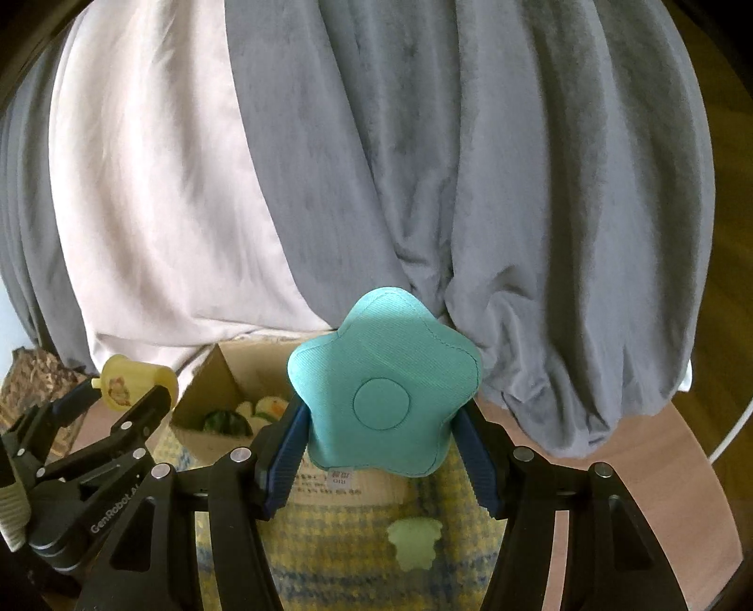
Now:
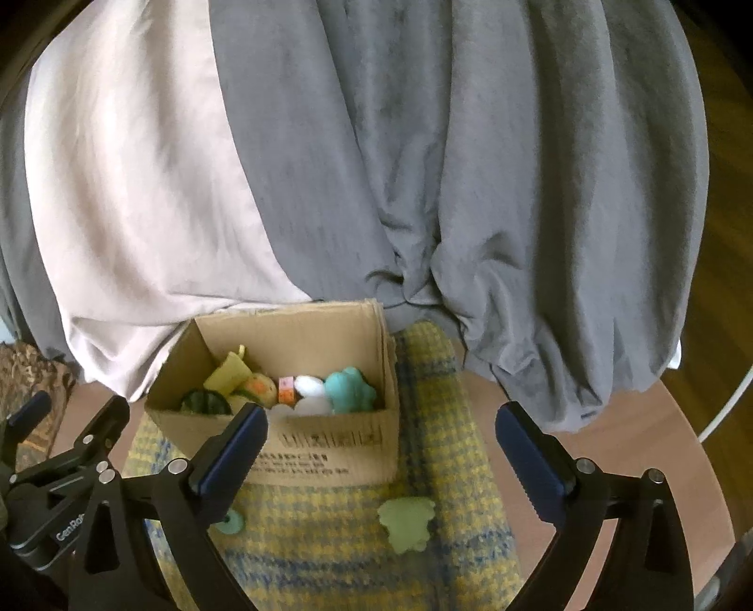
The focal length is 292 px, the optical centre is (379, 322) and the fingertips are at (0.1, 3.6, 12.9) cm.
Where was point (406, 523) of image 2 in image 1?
[413, 542]
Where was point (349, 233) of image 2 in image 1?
[366, 264]
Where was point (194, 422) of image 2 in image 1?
[216, 440]
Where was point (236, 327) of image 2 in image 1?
[259, 354]
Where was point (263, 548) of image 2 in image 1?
[275, 560]
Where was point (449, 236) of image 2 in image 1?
[461, 270]
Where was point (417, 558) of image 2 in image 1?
[422, 576]
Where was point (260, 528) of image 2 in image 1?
[274, 541]
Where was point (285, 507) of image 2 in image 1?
[299, 523]
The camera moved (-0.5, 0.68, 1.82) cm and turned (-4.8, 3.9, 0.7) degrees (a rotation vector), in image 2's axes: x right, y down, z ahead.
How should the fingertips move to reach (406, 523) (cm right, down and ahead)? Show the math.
Same point in image 1: (413, 542)
Lens distortion: too large to triangulate
Depth ≈ 21.9 cm
Right of the camera ≈ 2.4 cm
Down from the camera ≈ 18.3 cm
From the fingertips = (right, down, depth) - fingertips = (2.4, 18.3, 21.9) - (0.1, 3.6, 12.9) = (2.3, 14.7, 9.0) cm
Between the fingers? no
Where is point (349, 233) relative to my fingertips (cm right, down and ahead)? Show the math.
Same point in image 1: (366, 264)
Lens distortion: small
Without the rotation = (366, 264) rotated by (4.8, -3.9, -0.7) degrees = (345, 238)
Shift in y = 238 - 233 = 5 px, too small to triangulate
Depth ≈ 33.5 cm
Right of the camera ≈ -3.6 cm
Down from the camera ≈ -10.7 cm
From the fingertips = (right, down, depth) - fingertips = (-3.6, -10.7, 33.5) - (0.1, 3.6, 12.9) = (-3.7, -14.3, 20.6) cm
Between the fingers? no
